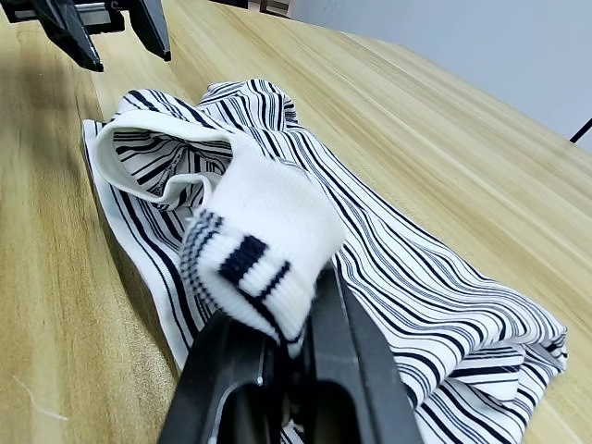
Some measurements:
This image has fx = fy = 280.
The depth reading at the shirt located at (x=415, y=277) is 189 millimeters.
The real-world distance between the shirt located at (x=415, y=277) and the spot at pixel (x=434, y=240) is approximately 59 millimeters.
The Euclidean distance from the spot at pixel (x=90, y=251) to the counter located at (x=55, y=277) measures 20 millimeters.
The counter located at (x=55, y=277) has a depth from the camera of 134 millimeters.
